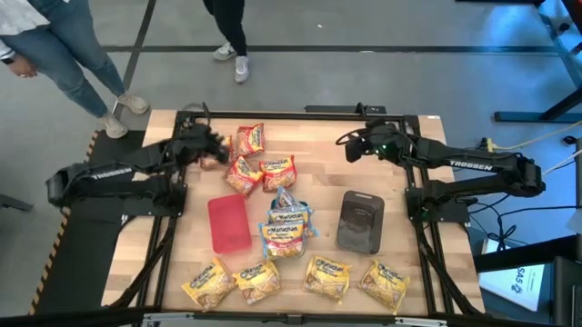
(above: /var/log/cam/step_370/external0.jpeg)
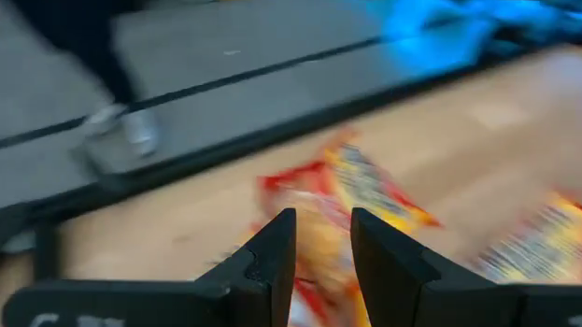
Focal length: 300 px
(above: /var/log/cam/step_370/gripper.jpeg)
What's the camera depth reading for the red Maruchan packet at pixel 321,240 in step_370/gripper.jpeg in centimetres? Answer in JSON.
{"result_cm": 25.9}
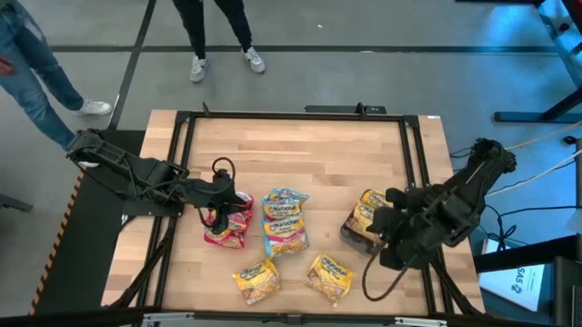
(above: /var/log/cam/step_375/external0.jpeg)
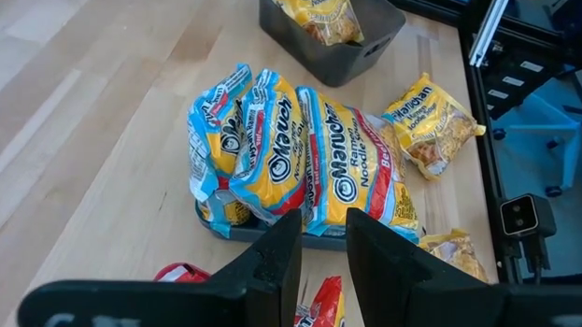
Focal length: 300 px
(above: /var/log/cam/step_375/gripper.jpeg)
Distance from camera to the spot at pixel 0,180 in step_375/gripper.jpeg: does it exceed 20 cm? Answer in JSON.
{"result": true}
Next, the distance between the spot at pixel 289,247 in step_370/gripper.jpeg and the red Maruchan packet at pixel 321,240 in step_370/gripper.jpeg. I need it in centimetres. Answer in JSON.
{"result_cm": 18.8}
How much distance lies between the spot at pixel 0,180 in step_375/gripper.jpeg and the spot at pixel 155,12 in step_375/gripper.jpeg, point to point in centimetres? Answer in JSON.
{"result_cm": 30.2}
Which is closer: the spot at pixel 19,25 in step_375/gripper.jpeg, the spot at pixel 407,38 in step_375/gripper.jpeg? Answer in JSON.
{"result": "spot at pixel 19,25 in step_375/gripper.jpeg"}
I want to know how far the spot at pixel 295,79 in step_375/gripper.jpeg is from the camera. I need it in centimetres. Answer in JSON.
{"result_cm": 44.6}
